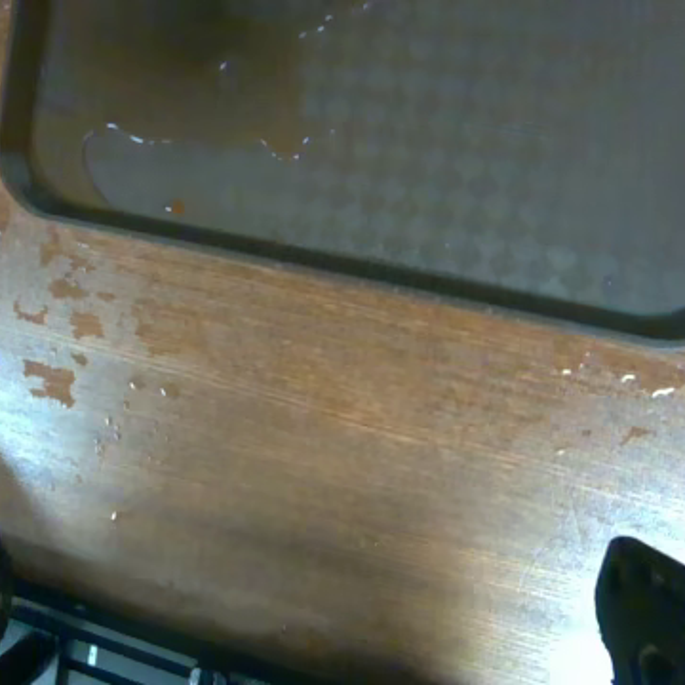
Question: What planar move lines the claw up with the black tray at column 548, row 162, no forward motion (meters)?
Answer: 0.119 to the right and 0.025 up

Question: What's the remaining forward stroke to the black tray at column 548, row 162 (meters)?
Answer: 0.238

